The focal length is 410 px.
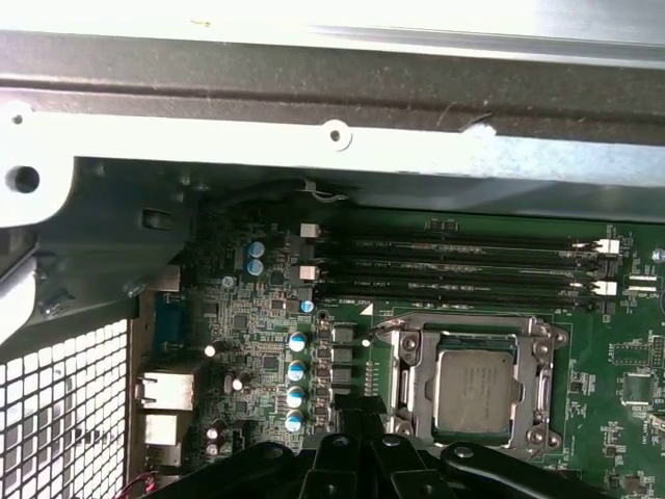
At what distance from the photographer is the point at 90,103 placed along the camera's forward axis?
0.210 feet

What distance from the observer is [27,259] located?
80 mm

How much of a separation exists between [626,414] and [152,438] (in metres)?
0.24

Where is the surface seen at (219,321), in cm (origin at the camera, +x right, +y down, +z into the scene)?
(-5.9, 3.5, 21.4)

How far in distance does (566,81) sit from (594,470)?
23.7 centimetres

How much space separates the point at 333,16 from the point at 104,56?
20.4cm

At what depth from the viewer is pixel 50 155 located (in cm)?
6.5

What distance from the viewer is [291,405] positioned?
208 millimetres

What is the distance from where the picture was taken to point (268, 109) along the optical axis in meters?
0.06

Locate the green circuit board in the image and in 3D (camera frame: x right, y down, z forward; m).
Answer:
(614,352), at (0.152, 0.053, 0.219)

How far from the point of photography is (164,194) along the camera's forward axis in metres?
0.14

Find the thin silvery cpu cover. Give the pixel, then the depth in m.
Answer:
[410, 387], 0.210 m

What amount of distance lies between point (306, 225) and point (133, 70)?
0.14 meters

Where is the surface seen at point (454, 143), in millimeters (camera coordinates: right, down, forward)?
(19, -18, 65)

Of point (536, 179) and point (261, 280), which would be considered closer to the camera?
point (536, 179)

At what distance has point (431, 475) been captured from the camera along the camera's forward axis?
0.09 meters

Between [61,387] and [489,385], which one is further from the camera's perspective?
[489,385]

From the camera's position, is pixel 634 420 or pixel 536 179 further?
pixel 634 420

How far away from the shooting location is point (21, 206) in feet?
0.22
